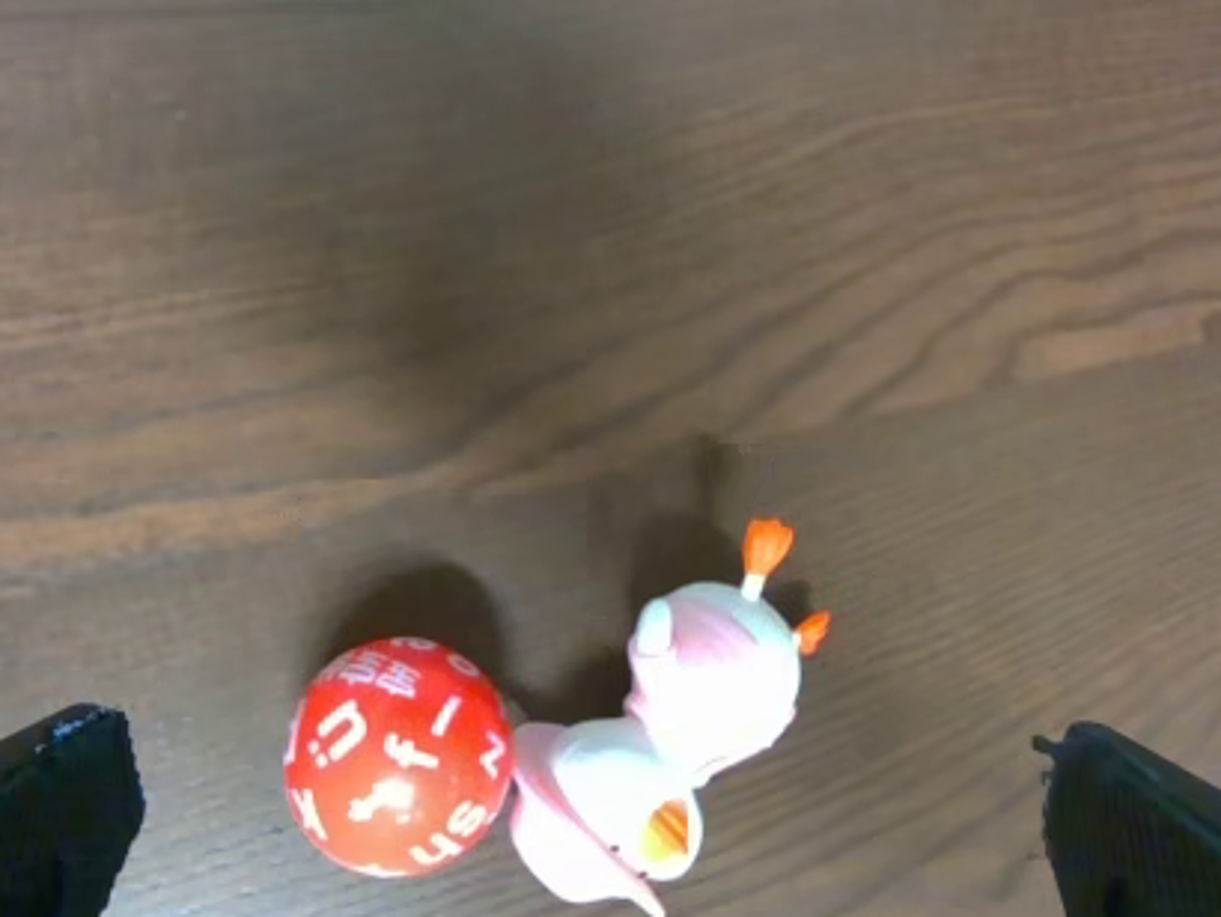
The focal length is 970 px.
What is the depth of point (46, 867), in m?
0.085
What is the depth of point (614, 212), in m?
0.365
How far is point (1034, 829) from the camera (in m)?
0.350
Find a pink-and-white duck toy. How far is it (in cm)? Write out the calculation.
Location: (609, 772)
Edges: (548, 889), (782, 526)
Apparent size = √((782 - 548)² + (889 - 526)²) = 432 px
Actual size ≈ 12.7 cm
Distance = focal length × actual size / apparent size = 970 × 12.7 / 432 = 28.5 cm
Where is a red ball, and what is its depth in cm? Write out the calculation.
Location: (397, 760)
Edges: (397, 638), (397, 873)
Apparent size = 873 - 638 = 235 px
Actual size ≈ 6.1 cm
Distance = focal length × actual size / apparent size = 970 × 6.1 / 235 = 25.2 cm
